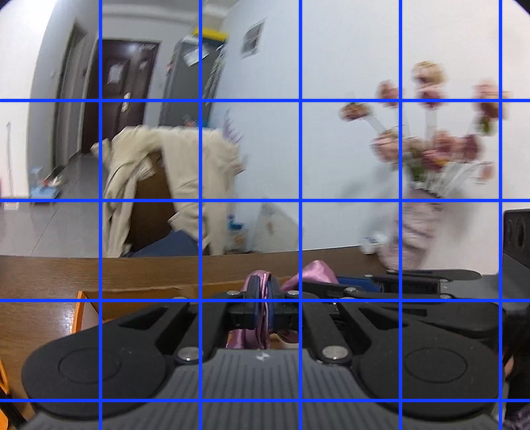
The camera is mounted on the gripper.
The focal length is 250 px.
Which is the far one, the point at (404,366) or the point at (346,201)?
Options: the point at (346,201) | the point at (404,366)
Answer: the point at (346,201)
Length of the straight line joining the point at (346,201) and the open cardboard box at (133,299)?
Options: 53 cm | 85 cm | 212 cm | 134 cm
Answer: 85 cm
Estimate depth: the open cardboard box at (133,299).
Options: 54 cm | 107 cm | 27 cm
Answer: 27 cm
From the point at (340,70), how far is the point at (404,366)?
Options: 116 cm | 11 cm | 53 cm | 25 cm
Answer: 116 cm
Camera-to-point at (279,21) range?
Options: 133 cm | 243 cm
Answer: 133 cm
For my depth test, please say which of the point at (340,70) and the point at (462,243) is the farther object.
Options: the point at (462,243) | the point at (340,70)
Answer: the point at (340,70)
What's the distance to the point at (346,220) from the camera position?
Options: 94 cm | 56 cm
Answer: 94 cm
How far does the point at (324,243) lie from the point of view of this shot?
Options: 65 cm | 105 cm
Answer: 105 cm
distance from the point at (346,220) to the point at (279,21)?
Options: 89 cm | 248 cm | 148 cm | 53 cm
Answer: 148 cm
